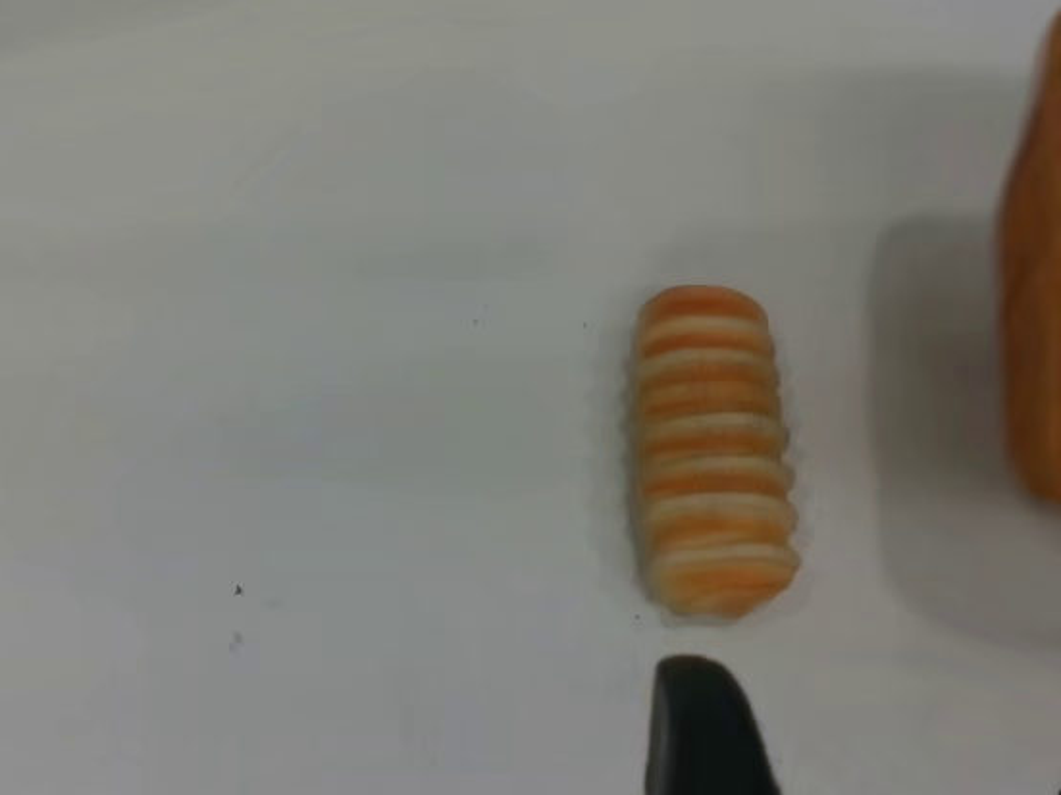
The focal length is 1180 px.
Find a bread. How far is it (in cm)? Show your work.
Pixel: (711, 476)
Opposite edges: (703, 288), (721, 614)
Apparent span = √((721 − 703)² + (614 − 288)²) = 326 px
Real span ≈ 14.2 cm
Distance = focal length × real span ÷ apparent span = 1180 × 14.2 ÷ 326 = 51.4 cm
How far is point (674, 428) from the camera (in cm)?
48.2
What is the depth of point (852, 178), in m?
0.574
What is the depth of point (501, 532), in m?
0.502
